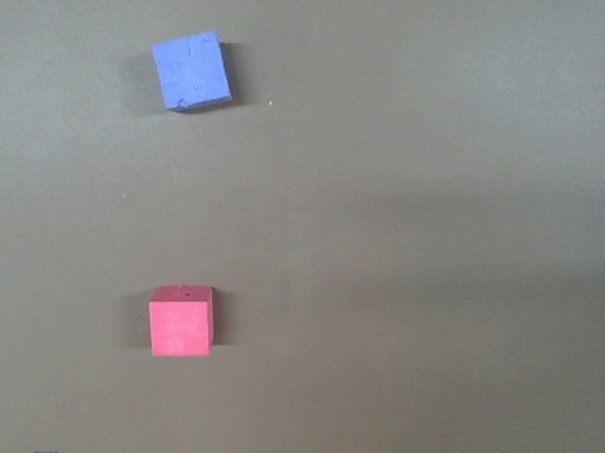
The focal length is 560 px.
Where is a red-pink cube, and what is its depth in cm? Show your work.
Position in the image: (178, 309)
Opposite edges: (181, 286), (181, 355)
Span in pixels = 355 - 286 = 69 px
Actual span ≈ 7.6 cm
Depth = focal length · actual span / span in pixels = 560 · 7.6 / 69 = 61.7 cm
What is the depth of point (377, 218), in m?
0.61
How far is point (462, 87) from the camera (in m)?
0.58
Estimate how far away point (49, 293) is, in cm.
62.8
